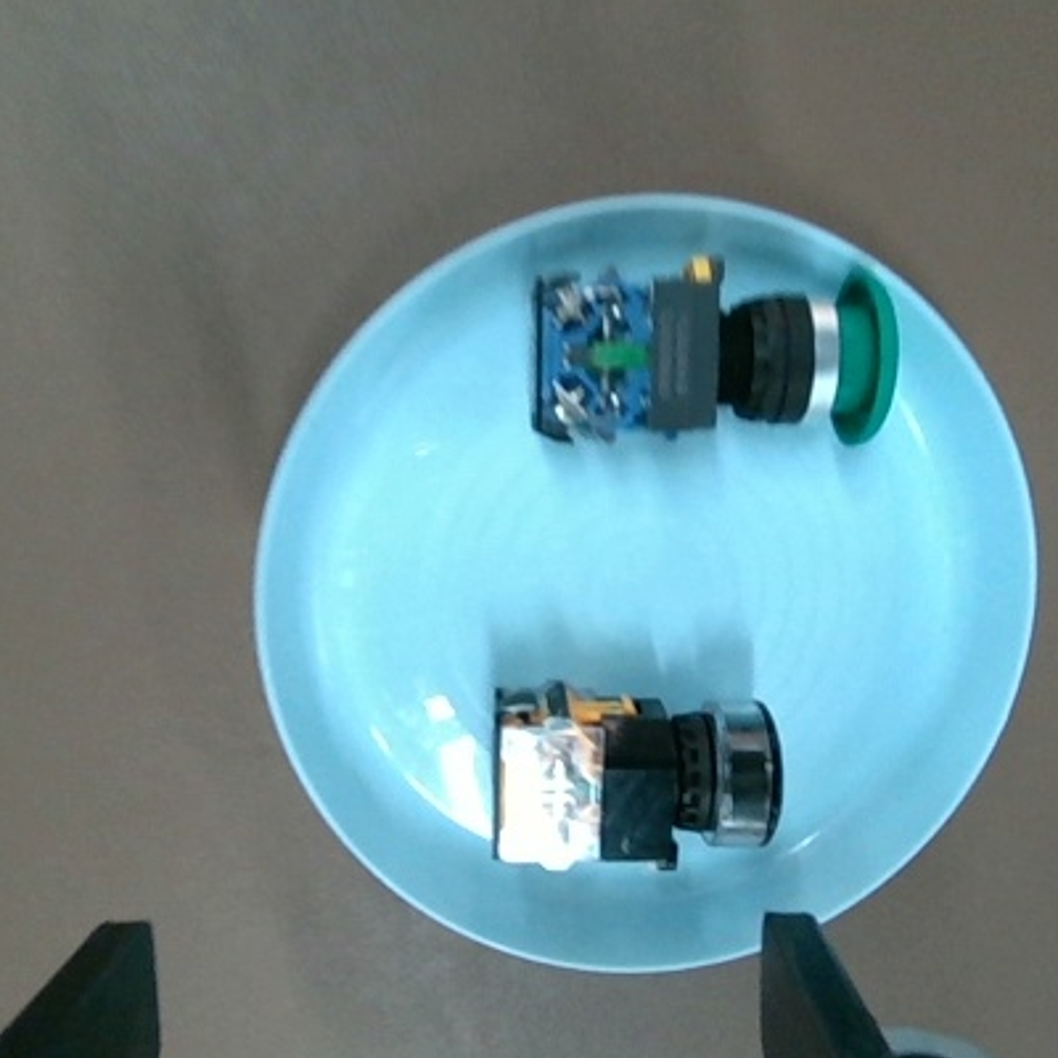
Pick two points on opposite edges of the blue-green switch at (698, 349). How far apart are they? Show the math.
True size ~ 7.5 cm
Endpoints: (535, 348), (898, 351)
Size in the image = sqrt((898 - 535)**2 + (351 - 348)**2) = 363 px
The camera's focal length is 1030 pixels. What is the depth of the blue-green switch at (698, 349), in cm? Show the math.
Depth = focal length * true size / size in the image = 1030 * 7.5 / 363 = 21.3 cm
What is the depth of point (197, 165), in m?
0.229
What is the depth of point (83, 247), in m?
0.230
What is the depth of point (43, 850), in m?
0.252
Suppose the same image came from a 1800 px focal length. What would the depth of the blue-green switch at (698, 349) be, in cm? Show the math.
Depth = focal length * true size / size in the image = 1800 * 7.5 / 363 = 37.2 cm
